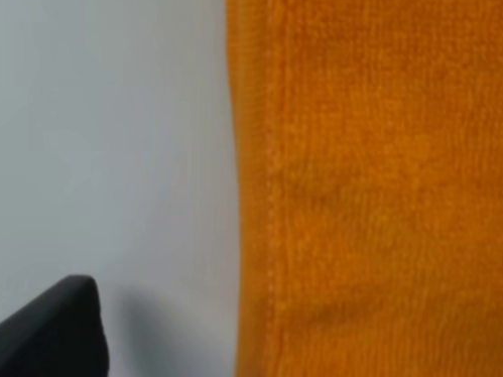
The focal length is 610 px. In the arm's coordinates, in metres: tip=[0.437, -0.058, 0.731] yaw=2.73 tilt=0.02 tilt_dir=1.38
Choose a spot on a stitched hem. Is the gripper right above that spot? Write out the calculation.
Stitched hem: pixel (258, 197)
Going straight down, the gripper lands at: (338, 295)
Offset right in the picture ≈ -0.016 m
Offset up in the picture ≈ 0.021 m
Picture right, in the arm's axes = (cos(yaw), sin(yaw)) = (cos(2.73), sin(2.73)) = (-0.916, 0.400)
Picture up, in the arm's axes = (-sin(yaw), cos(yaw)) = (-0.400, -0.916)
Move = offset right × picture right + offset up × picture up = -0.016 × (-0.916, 0.400) + 0.021 × (-0.400, -0.916) = (0.006, -0.026) m
Goal = tip + move = (0.437, -0.058) + (0.006, -0.026) = (0.443, -0.084) m
Length of the move = √(0.006² + (-0.026)²) = 0.027 m
Lined up (within 0.02 m)? 0.027 ≥ 0.02, so no
